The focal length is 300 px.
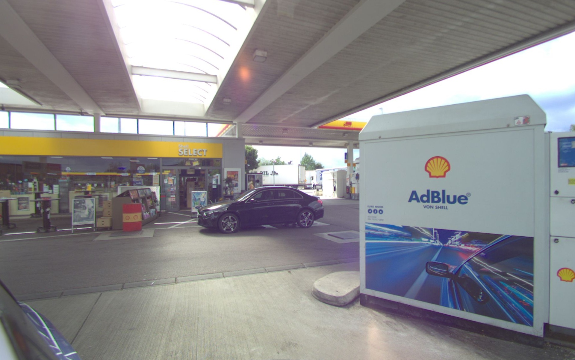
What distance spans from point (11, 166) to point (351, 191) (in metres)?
23.3

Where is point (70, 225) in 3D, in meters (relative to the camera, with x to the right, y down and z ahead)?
(-8.36, 1.78, 11.74)

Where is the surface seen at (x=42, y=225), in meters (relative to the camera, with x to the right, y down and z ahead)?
(-9.43, 1.79, 11.73)

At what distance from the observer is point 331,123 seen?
65.1ft

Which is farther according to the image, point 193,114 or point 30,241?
point 193,114

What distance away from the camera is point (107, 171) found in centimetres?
2159

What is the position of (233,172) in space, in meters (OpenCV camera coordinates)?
(-2.82, -0.34, 17.01)

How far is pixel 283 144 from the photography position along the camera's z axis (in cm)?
2816

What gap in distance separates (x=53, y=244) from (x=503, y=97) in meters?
10.0

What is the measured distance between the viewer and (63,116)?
14576 mm

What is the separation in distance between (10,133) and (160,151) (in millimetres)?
6286

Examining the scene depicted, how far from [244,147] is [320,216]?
831cm

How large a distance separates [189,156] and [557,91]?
51.2ft

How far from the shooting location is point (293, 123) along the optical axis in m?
18.3

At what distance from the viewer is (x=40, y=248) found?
7655 millimetres

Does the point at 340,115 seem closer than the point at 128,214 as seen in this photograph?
No

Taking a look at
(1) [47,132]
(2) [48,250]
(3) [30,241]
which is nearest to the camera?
(2) [48,250]

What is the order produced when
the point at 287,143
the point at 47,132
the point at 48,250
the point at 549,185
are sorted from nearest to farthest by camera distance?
the point at 549,185, the point at 48,250, the point at 47,132, the point at 287,143

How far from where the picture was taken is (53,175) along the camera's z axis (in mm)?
21780

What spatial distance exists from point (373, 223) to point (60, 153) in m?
14.6

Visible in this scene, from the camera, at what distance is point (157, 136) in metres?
15.7

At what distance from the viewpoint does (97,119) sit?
14835 millimetres

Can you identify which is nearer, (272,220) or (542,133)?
(542,133)
